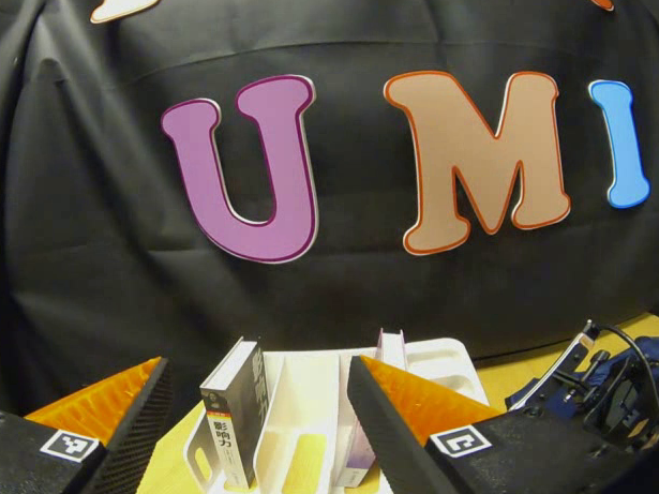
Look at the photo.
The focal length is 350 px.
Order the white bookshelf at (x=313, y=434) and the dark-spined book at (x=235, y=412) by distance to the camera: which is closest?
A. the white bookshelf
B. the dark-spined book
B
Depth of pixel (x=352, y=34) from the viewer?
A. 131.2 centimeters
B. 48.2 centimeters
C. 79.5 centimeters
B
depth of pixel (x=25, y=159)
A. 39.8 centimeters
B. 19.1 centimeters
A
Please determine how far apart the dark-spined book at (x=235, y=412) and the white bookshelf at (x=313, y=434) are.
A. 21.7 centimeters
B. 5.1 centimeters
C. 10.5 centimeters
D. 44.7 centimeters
A
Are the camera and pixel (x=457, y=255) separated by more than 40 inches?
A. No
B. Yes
A
